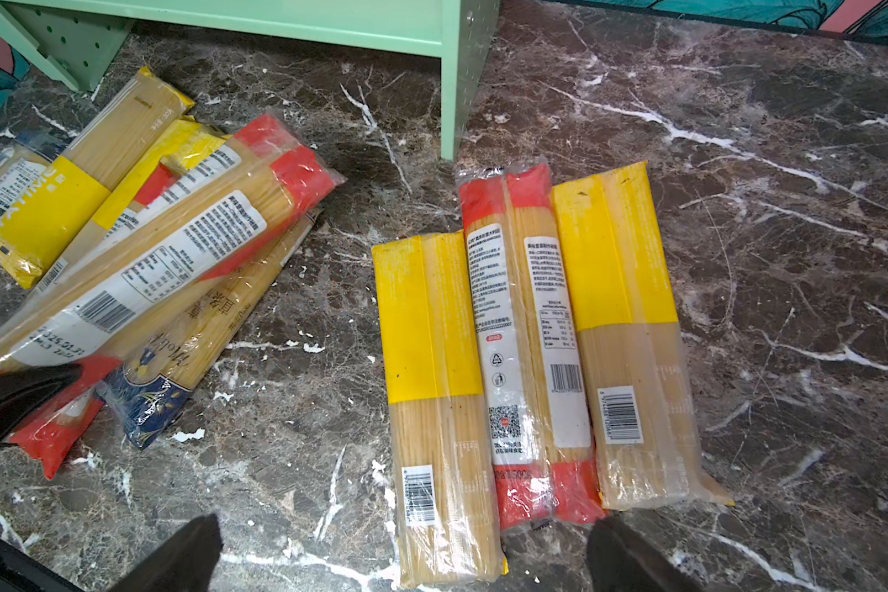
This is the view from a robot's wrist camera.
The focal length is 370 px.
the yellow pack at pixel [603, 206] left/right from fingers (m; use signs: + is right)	0.183
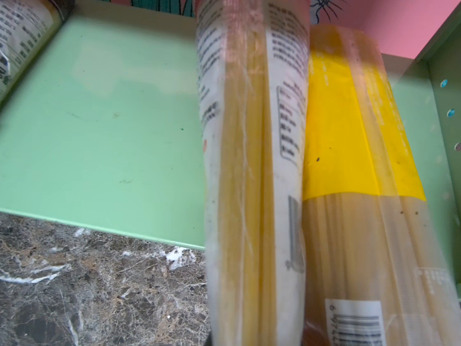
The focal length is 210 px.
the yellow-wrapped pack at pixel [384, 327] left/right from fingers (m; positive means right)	0.056
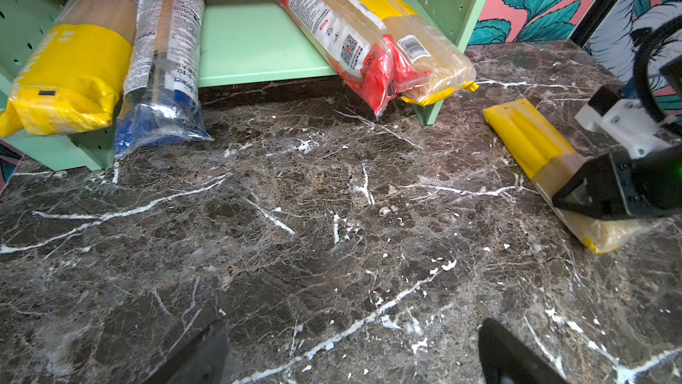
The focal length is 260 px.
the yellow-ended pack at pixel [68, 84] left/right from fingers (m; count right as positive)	-0.234
